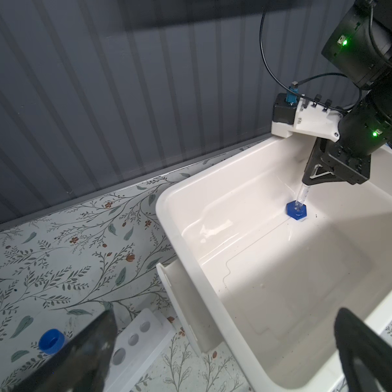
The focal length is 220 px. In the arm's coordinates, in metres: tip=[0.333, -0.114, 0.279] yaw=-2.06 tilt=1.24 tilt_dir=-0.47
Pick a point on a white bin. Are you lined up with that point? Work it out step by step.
White bin: pixel (169, 203)
Going straight down, the gripper lands at: (233, 390)
Error right in the picture: about -0.071 m
Error up in the picture: about 0.152 m
Picture right, in the arm's axes = (cos(yaw), sin(yaw)) = (cos(-2.06), sin(-2.06)) = (-0.470, -0.883)
Picture up, in the arm's axes = (-sin(yaw), cos(yaw)) = (0.883, -0.470)
Move = error right * picture right + error up * picture up = -0.071 * (-0.470, -0.883) + 0.152 * (0.883, -0.470) = (0.168, -0.009) m
New position = tip + move = (0.333, -0.114) + (0.168, -0.009) = (0.501, -0.123) m
Length of the move = sqrt(0.168^2 + (-0.009)^2) = 0.168 m
Lined up (within 0.02 m)? 0.168 >= 0.02, so no
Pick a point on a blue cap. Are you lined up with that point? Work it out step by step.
Blue cap: pixel (51, 340)
Going straight down, the gripper lands at: (233, 390)
Error right in the picture: about -0.147 m
Error up in the picture: about 0.018 m
Picture right, in the arm's axes = (cos(yaw), sin(yaw)) = (cos(-2.06), sin(-2.06)) = (-0.470, -0.883)
Picture up, in the arm's axes = (-sin(yaw), cos(yaw)) = (0.883, -0.470)
Move = error right * picture right + error up * picture up = -0.147 * (-0.470, -0.883) + 0.018 * (0.883, -0.470) = (0.085, 0.121) m
New position = tip + move = (0.333, -0.114) + (0.085, 0.121) = (0.418, 0.007) m
Length of the move = sqrt(0.085^2 + 0.121^2) = 0.148 m
Lined up (within 0.02 m)? 0.148 >= 0.02, so no
